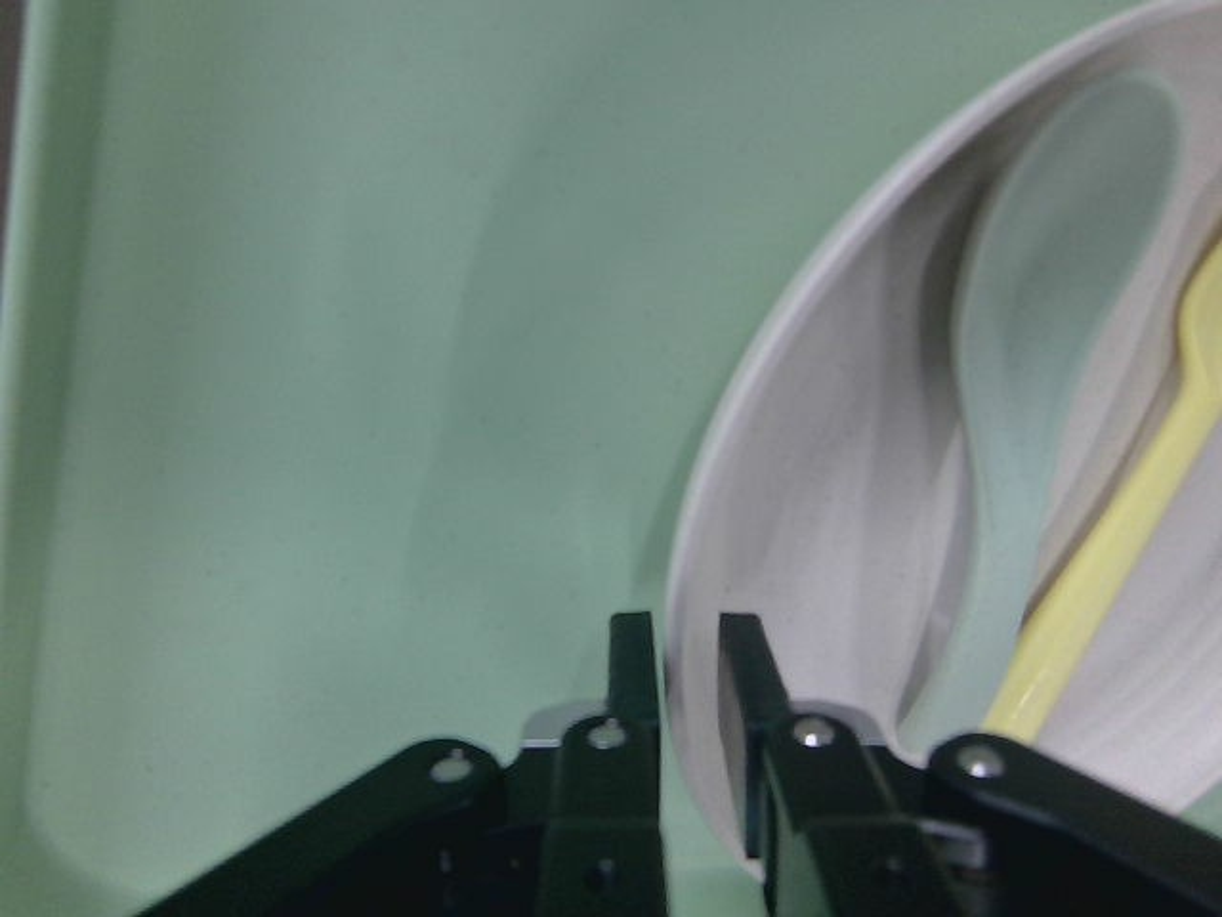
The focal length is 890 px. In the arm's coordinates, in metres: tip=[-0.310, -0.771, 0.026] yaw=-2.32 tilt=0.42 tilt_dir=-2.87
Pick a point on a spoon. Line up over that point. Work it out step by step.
Spoon: at (1066, 224)
Spot straight below the gripper: (685, 664)
Offset right in the image: about 0.081 m
Offset up in the image: about 0.070 m
Image right, in the arm's axes = (cos(yaw), sin(yaw)) = (cos(-2.32), sin(-2.32)) = (-0.681, -0.732)
Image up, in the arm's axes = (-sin(yaw), cos(yaw)) = (0.732, -0.681)
Move = offset right * image right + offset up * image up = 0.081 * (-0.681, -0.732) + 0.070 * (0.732, -0.681) = (-0.004, -0.107) m
New position = tip + move = (-0.310, -0.771) + (-0.004, -0.107) = (-0.314, -0.878) m
Length of the move = sqrt((-0.004)^2 + (-0.107)^2) = 0.107 m
Already lined up (within 0.02 m)? 0.107 >= 0.02, so no
